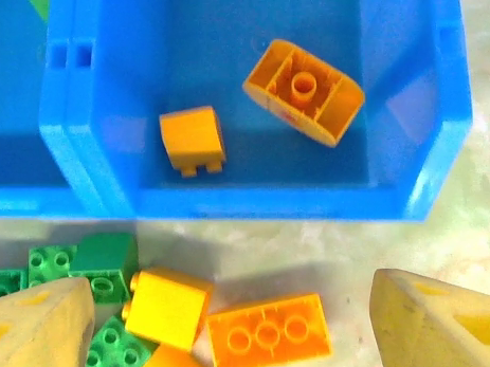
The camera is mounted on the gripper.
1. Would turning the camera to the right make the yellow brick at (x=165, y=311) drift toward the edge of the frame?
yes
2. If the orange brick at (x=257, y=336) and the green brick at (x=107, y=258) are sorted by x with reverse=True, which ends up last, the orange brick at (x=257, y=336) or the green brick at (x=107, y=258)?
the green brick
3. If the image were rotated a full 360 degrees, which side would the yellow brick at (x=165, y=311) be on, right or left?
left
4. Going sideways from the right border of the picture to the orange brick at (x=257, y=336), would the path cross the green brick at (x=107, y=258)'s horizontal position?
no
